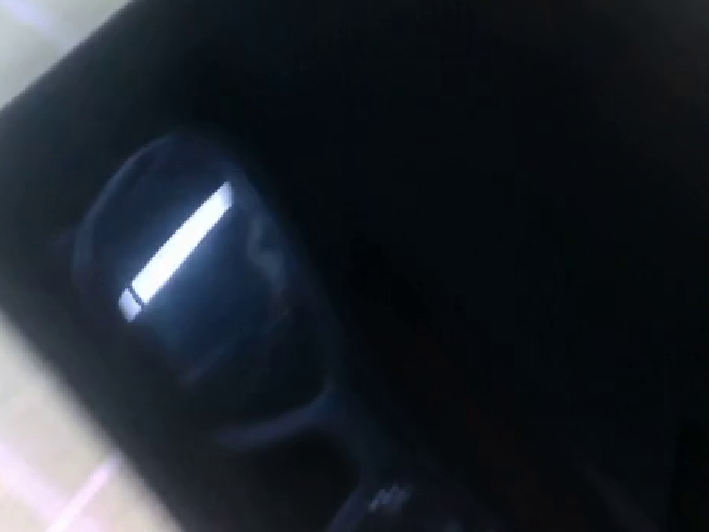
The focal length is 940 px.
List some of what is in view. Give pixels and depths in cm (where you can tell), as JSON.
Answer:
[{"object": "glasses", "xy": [229, 311]}, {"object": "case", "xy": [5, 232], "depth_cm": 19.8}]

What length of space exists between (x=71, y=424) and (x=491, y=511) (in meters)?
0.09

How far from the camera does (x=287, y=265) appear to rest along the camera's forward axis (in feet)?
0.63

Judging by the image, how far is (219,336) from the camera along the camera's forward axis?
19.1 centimetres

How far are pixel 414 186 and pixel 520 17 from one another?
0.04 meters

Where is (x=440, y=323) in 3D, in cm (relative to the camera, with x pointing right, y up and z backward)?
(1.8, -1.2, -19.0)

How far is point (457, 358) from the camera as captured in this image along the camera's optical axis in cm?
18.9

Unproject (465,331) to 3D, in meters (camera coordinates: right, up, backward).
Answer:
(0.023, -0.013, -0.190)

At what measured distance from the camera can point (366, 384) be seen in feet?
0.62

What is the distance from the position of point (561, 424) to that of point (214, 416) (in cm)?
7.0

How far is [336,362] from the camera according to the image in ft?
0.62

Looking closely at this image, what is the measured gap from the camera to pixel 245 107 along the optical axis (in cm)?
19.9

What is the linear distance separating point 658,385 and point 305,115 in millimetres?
90

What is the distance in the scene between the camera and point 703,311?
0.602 feet

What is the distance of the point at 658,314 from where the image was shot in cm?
18.5
